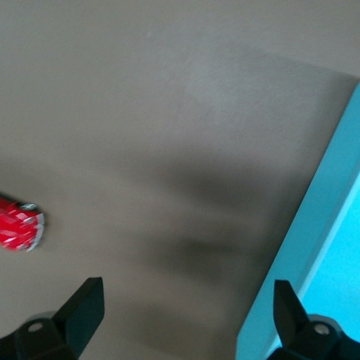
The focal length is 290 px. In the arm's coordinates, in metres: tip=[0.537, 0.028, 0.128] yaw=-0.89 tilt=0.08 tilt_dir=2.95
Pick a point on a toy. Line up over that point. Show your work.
Toy: at (4, 222)
Where the gripper would land: (205, 218)
Gap right in the image ≈ -0.194 m
Gap up in the image ≈ 0.003 m
Image right, in the arm's axes = (cos(yaw), sin(yaw)) = (cos(-0.89), sin(-0.89)) = (0.629, -0.777)
Image up, in the arm's axes = (-sin(yaw), cos(yaw)) = (0.777, 0.629)
Move = gap right * image right + gap up * image up = -0.194 * (0.629, -0.777) + 0.003 * (0.777, 0.629) = (-0.120, 0.153) m
Goal = tip + move = (0.537, 0.028) + (-0.120, 0.153) = (0.417, 0.181) m
Distance to move = sqrt((-0.120)^2 + 0.153^2) = 0.194 m
Lined up to begin with (within 0.02 m)? 0.194 >= 0.02, so no
